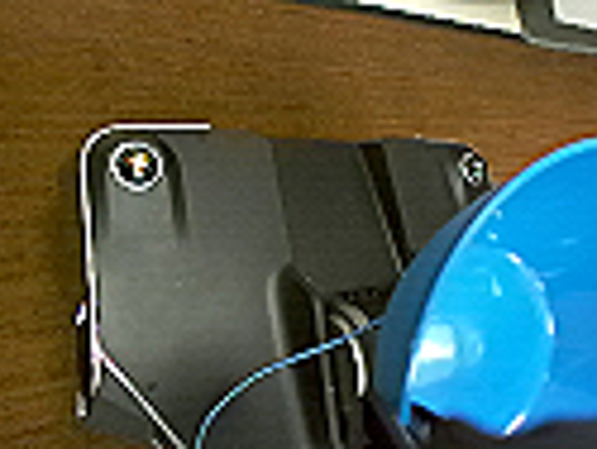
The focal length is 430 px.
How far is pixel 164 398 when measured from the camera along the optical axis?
42.6 cm

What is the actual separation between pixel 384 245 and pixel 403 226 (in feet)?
0.132

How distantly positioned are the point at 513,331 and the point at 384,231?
45.6cm

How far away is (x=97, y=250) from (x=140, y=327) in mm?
90

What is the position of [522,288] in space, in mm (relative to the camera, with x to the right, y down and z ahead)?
(105, 30, 200)

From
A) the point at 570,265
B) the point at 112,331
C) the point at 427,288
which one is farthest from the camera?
the point at 112,331

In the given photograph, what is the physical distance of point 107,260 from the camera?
45.0cm

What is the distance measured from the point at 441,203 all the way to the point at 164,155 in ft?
1.391

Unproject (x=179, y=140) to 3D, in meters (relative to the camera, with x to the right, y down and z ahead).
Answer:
(-0.142, -0.100, 0.521)

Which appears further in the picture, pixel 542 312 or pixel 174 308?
pixel 174 308

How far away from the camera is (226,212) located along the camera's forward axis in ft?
1.693

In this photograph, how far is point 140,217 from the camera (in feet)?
1.561

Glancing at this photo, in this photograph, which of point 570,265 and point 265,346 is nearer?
point 570,265

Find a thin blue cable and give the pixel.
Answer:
(265,370)

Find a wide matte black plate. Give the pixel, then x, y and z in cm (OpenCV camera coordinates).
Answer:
[207, 274], at (-10.0, 5.6, 48.3)

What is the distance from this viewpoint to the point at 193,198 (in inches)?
19.92

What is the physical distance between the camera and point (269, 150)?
0.571 m

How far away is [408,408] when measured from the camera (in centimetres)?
12.7

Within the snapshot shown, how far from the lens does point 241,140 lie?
0.558m
